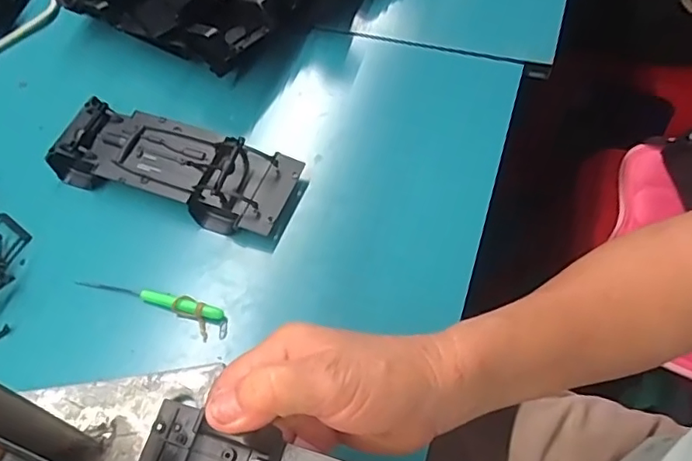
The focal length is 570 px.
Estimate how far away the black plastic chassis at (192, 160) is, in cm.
44.4
